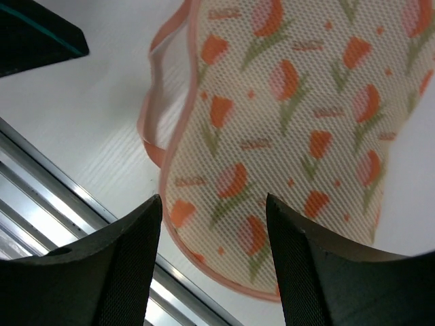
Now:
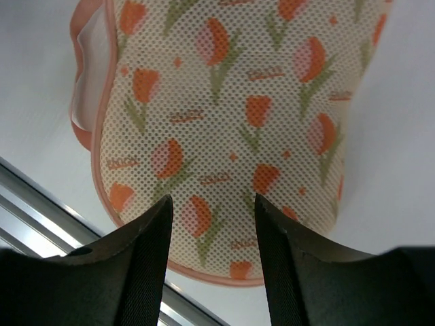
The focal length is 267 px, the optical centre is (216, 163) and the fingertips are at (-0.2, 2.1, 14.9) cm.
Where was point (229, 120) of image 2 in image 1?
[294, 150]
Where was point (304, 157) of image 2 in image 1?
[352, 187]
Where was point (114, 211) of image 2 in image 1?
[172, 226]
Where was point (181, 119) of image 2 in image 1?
[250, 146]
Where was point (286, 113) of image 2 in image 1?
[342, 148]
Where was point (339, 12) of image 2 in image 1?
[393, 66]
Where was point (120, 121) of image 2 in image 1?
[196, 142]
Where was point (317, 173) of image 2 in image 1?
[361, 202]
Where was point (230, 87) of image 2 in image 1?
[297, 121]
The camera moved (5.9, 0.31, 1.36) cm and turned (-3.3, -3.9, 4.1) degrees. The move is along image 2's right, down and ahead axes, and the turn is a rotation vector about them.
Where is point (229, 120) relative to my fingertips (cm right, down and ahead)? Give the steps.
In image 1: (294, 150)
Lens distortion: small
With the camera's turn undone = (294, 150) rotated by (3.3, 3.9, -4.1) degrees = (313, 128)
Parallax in x = 313 - 229 = 84 px
Pixels from centre = 313 - 216 = 97 px
Depth = (focal length * move right - pixels from centre * move ahead) / parallax = (267 * 5.9 - 97 * 1.36) / 84 = (1575.3 - 131.92) / 84 = 1443.38 / 84 = 17.2 cm
Right of the camera = (x - centre x) * depth / focal length = (229 - 216) * 17.2 / 267 = 0.8 cm
Down from the camera = (y - centre y) * depth / focal length = (120 - 163) * 17.2 / 267 = -2.8 cm
From the fingertips = (right, down, depth) - fingertips = (0.8, -2.8, 17.2) - (-0.2, 2.1, 14.9) = (1.0, -4.9, 2.3) cm
Between the fingers? no
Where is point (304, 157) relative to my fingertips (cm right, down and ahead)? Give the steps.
In image 1: (352, 187)
Lens distortion: small
With the camera's turn undone = (352, 187) rotated by (3.3, 3.9, -4.1) degrees = (376, 161)
Parallax in x = 376 - 304 = 72 px
Pixels from centre = 376 - 216 = 160 px
Depth = (focal length * move right - pixels from centre * move ahead) / parallax = (267 * 5.9 - 160 * 1.36) / 72 = (1575.3 - 217.6) / 72 = 1357.7 / 72 = 18.9 cm
Right of the camera = (x - centre x) * depth / focal length = (304 - 216) * 18.9 / 267 = 6.2 cm
Down from the camera = (y - centre y) * depth / focal length = (157 - 163) * 18.9 / 267 = -0.4 cm
From the fingertips = (right, down, depth) - fingertips = (6.2, -0.4, 18.9) - (-0.2, 2.1, 14.9) = (6.4, -2.5, 4.0) cm
Between the fingers? no
